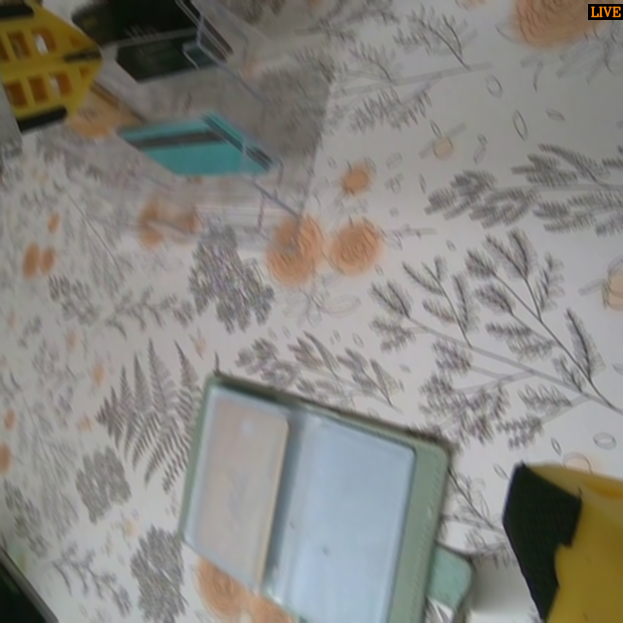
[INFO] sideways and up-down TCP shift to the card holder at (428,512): Right 84 mm, down 115 mm.
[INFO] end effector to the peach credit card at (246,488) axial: 151 mm.
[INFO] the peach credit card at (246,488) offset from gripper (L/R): Right 7 mm.
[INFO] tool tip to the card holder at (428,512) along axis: 100 mm.
